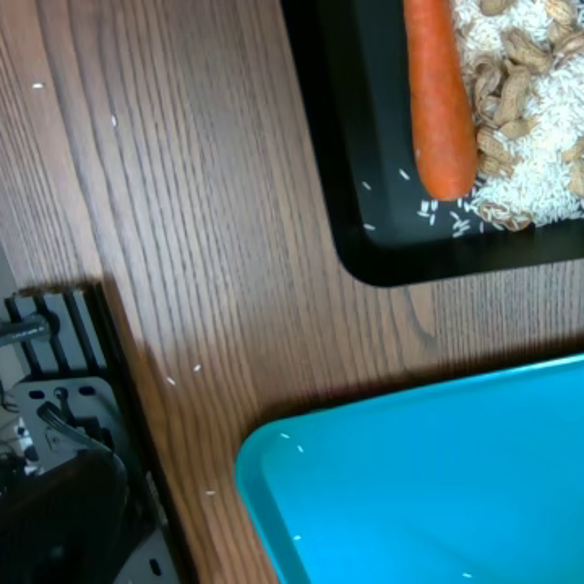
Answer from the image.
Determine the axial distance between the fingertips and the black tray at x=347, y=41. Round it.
9 inches
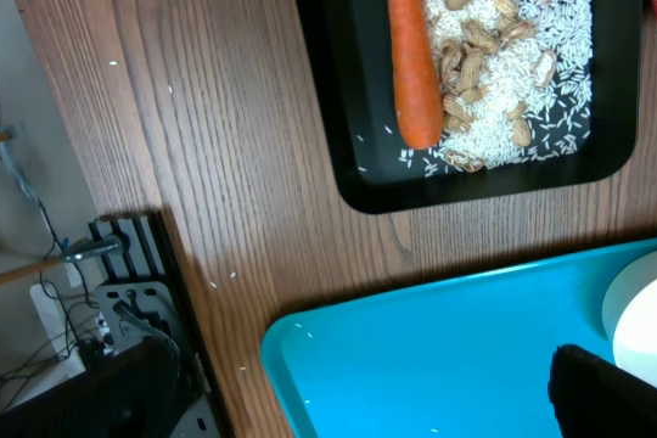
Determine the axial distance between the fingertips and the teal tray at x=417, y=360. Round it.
8 inches
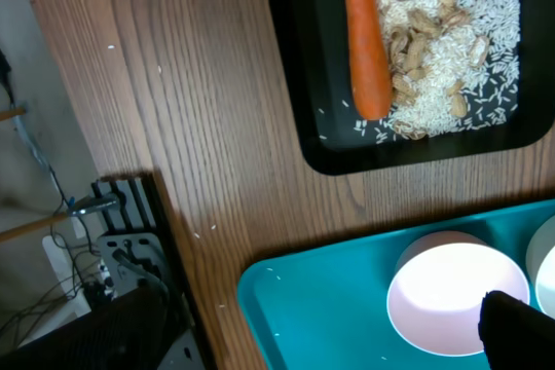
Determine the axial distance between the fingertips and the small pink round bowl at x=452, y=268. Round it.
7 inches
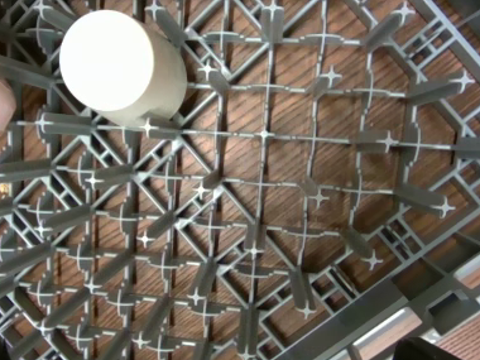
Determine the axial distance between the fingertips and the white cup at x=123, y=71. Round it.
7 inches
